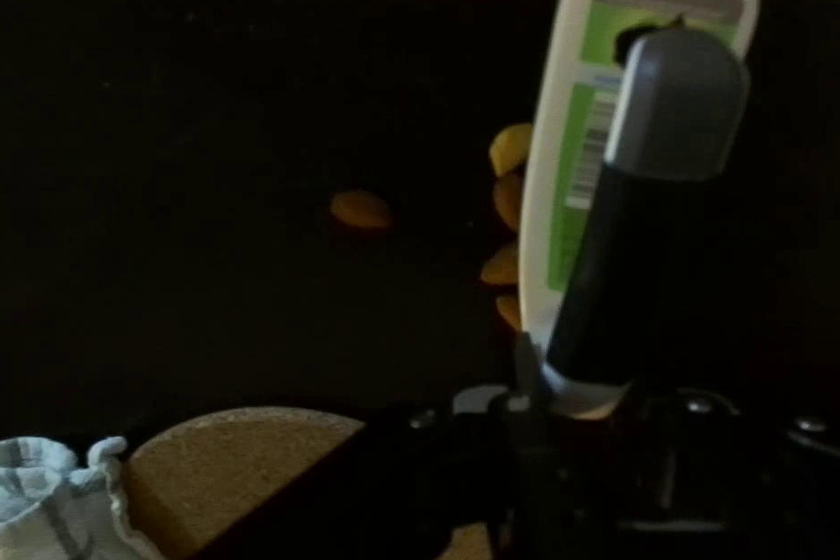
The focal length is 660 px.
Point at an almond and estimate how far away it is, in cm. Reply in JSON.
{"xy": [358, 206], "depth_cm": 19.2}
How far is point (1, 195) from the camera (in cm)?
20.9
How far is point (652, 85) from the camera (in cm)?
10.4
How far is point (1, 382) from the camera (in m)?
0.24
